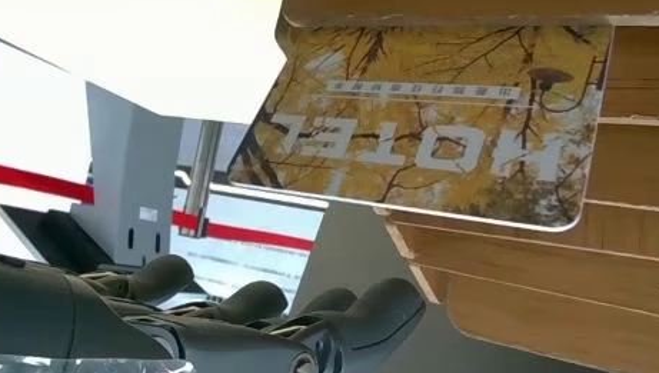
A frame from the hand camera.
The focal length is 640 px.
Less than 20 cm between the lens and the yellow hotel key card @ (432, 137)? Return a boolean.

True

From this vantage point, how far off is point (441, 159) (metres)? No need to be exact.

Depth: 0.10 m.

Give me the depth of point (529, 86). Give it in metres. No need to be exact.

Approximately 0.10 m.

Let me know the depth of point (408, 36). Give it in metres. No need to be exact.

I'd say 0.12 m.

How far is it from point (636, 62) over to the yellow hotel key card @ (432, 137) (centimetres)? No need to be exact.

Close to 5 cm.

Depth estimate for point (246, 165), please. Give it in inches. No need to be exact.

Approximately 4 in.

